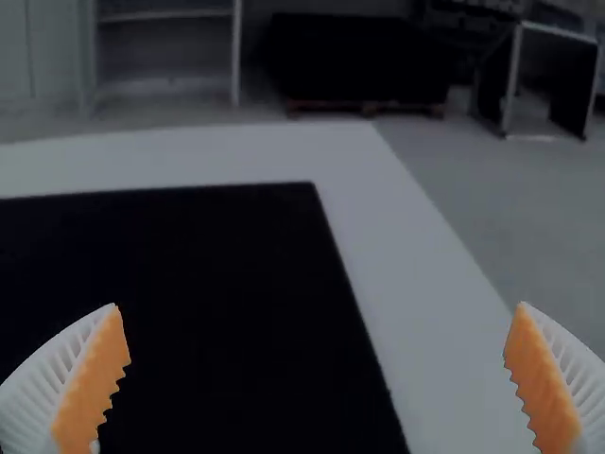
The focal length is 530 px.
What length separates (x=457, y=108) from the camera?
3325 mm

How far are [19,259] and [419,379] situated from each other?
50.2 centimetres

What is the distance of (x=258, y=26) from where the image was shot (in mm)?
3590

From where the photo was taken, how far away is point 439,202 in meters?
2.165

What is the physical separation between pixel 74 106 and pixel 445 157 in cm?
238.3

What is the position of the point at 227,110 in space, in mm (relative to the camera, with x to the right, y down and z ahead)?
(-489, -753, 3013)

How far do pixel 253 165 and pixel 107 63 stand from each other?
3.201m

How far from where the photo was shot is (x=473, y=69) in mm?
3765

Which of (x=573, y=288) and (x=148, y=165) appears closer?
(x=148, y=165)

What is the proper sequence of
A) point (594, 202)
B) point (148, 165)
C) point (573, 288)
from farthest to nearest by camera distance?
1. point (594, 202)
2. point (573, 288)
3. point (148, 165)

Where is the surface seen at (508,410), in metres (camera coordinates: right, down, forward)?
(0.191, 0.166, 0.444)

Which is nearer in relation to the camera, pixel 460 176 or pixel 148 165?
pixel 148 165

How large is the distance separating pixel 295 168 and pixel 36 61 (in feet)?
9.945

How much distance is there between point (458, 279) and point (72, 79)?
3281 millimetres

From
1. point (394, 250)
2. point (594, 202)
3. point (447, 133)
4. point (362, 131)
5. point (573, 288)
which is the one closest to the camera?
point (394, 250)

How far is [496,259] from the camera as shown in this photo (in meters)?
1.830

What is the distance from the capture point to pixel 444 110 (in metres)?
3.115

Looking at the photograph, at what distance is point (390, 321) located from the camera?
0.548 m

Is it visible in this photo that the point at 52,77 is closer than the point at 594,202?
No

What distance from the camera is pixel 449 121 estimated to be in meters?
3.081

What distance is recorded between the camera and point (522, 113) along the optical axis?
132.49 inches

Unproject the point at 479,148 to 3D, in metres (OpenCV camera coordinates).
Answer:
(0.946, -0.493, 2.740)

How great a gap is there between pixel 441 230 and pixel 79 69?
2.917 m
